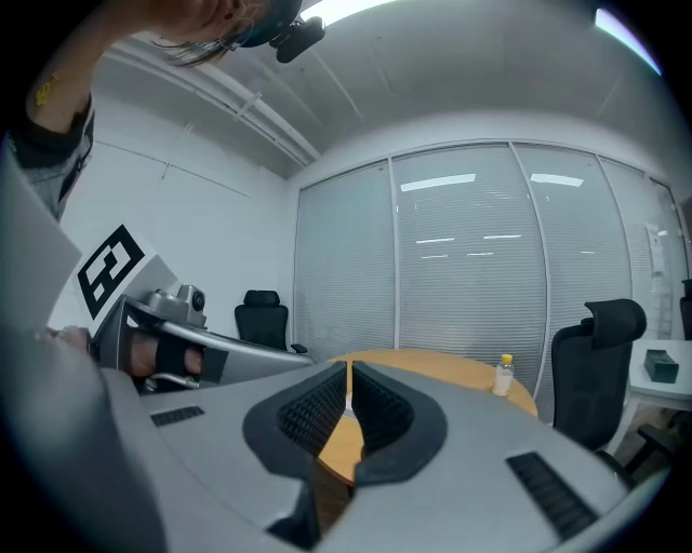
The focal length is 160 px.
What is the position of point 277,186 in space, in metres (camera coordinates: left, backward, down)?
(0.816, -1.658, -1.060)

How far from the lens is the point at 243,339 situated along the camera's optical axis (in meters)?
1.25

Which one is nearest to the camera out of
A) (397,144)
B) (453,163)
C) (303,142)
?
(453,163)

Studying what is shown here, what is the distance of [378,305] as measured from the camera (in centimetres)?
123.0

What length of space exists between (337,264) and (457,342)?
1114 mm

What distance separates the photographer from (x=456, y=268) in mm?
993

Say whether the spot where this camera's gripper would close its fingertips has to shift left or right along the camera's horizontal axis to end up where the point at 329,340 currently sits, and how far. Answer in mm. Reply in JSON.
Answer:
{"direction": "left", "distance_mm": 159}

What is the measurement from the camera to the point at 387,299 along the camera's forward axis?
3.950 feet

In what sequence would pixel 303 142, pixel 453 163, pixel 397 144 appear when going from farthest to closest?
pixel 303 142, pixel 397 144, pixel 453 163

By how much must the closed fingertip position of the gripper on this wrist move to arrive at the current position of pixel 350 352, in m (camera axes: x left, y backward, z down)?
(-0.033, -1.192, 0.581)

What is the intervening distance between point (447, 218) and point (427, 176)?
401mm

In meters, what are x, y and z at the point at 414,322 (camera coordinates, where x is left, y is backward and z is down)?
(-0.480, -1.100, 0.323)

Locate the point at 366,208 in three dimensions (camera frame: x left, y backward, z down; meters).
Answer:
(-0.157, -1.337, -0.592)

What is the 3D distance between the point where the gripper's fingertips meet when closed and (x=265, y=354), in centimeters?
4.8

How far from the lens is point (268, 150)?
151.0 centimetres

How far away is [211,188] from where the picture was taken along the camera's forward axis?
3.489 ft

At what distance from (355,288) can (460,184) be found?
3.860 ft

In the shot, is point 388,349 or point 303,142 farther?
point 303,142

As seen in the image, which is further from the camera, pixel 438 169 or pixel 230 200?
pixel 230 200

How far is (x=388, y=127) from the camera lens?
4.111ft

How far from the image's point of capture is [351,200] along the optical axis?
4.603ft

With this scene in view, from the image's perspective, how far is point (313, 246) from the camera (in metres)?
1.55

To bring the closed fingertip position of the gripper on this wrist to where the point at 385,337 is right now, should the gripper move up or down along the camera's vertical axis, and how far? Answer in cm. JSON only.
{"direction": "down", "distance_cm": 40.6}

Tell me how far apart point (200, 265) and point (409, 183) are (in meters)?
1.82

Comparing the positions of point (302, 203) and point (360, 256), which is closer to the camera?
point (360, 256)

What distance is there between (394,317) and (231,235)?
1.55 metres

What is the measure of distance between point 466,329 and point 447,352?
0.21 meters
